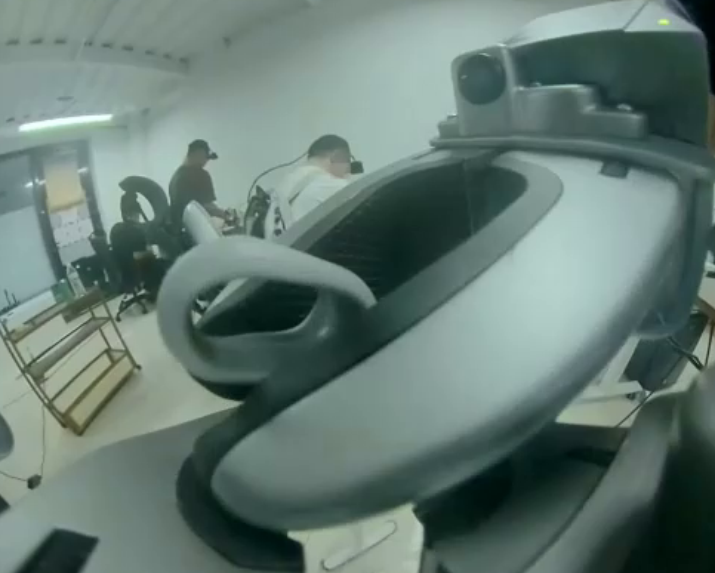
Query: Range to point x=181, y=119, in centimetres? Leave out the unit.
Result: 190.8
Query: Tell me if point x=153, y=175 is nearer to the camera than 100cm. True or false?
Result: false
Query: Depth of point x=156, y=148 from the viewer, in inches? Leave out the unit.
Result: 86.4
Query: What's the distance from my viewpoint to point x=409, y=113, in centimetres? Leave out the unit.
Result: 139.5
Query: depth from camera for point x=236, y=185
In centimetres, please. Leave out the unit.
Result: 206.2
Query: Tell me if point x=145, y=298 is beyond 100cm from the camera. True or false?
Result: true
